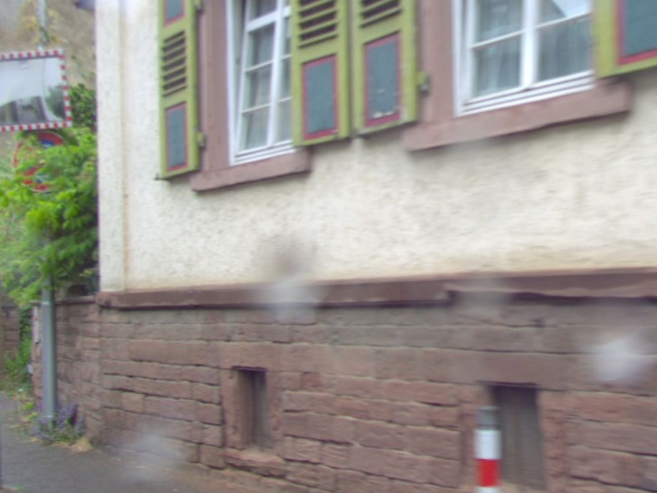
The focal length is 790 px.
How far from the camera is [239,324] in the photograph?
18.3 ft

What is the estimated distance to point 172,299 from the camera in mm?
6202

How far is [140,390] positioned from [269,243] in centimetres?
204

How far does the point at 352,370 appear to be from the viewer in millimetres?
4705

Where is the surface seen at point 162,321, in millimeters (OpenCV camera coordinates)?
(-1250, 573, 6458)

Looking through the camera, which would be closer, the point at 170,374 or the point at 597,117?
the point at 597,117

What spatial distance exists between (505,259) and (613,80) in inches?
39.7

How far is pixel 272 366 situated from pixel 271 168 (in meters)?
1.27

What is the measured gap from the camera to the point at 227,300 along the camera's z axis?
5.64 meters

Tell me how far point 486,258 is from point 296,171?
5.40 feet

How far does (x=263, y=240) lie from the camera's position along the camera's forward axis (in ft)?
18.1

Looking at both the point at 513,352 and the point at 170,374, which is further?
the point at 170,374

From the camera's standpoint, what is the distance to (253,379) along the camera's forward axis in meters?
5.57

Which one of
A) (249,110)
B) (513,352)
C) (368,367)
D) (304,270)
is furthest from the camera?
(249,110)

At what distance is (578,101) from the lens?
3.56 metres

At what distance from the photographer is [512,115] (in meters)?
3.85

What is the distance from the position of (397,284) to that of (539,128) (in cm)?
122

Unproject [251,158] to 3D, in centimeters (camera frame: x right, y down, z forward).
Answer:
(-53, -62, 596)

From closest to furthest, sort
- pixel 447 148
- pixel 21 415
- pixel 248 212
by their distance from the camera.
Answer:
pixel 447 148
pixel 248 212
pixel 21 415

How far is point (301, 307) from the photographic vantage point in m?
5.15

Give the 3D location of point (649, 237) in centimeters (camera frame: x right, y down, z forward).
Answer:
(141, -4, 329)

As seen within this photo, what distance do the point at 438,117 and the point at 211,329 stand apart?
2.45 meters

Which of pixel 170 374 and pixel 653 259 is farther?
pixel 170 374
